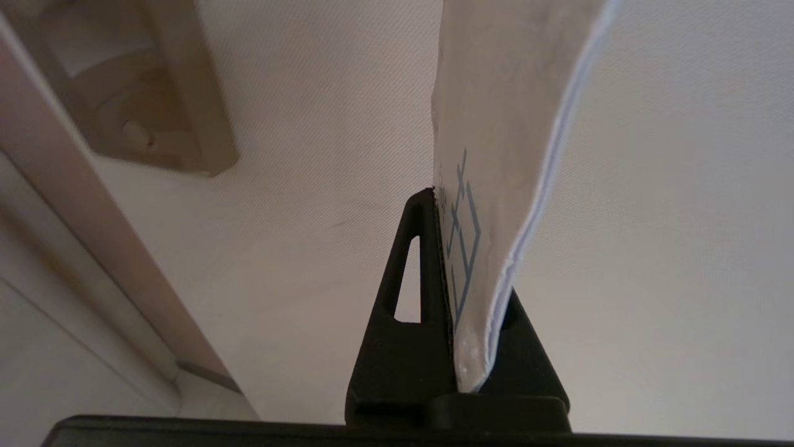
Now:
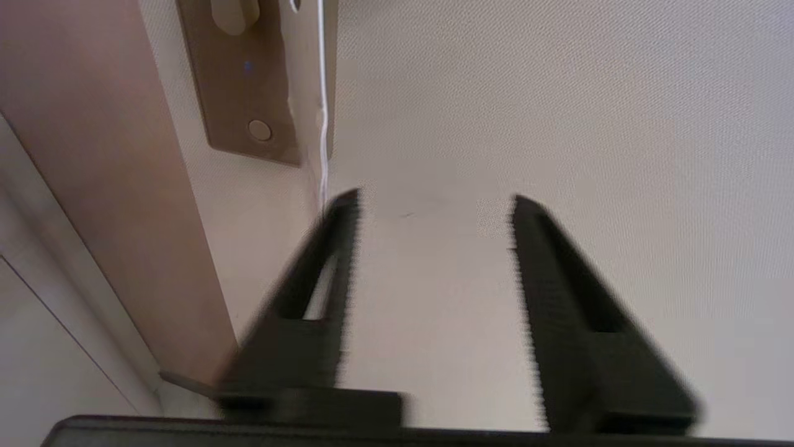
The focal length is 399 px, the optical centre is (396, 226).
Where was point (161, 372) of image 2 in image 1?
[178, 361]
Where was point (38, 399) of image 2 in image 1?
[44, 395]
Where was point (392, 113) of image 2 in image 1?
[292, 107]
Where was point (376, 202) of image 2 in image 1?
[304, 209]
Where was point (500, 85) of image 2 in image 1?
[411, 64]
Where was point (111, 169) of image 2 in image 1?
[87, 168]
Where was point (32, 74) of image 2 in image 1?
out of view
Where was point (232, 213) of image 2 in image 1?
[164, 222]
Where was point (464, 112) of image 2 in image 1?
[375, 101]
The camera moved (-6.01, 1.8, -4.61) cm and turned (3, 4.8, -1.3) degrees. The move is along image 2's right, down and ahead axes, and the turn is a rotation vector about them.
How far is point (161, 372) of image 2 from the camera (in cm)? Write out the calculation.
In image 1: (178, 361)
Lens distortion: small
With the camera's turn undone = (178, 361) rotated by (-3, -4.8, 1.3) degrees = (124, 387)
Disparity in x = 124 - 161 = -37 px
Pixels from centre = 124 - 396 = -272 px
Depth = (focal length × move right - pixels from centre × move ahead) / disparity = (399 × (-6.01) - (-272) × (-4.61)) / (-37) = (-2397.99 - 1253.92) / (-37) = -3651.91 / (-37) = 98.7 cm
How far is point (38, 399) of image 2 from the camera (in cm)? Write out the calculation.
In image 1: (44, 395)
Lens distortion: small
With the camera's turn undone = (44, 395) rotated by (-3, -4.8, 1.3) degrees = (-35, 427)
Disparity in x = -35 - 38 = -73 px
Pixels from centre = -35 - 396 = -431 px
Depth = (focal length × move right - pixels from centre × move ahead) / disparity = (399 × (-6.01) - (-431) × (-4.61)) / (-73) = (-2397.99 - 1986.91) / (-73) = -4384.9 / (-73) = 60.1 cm
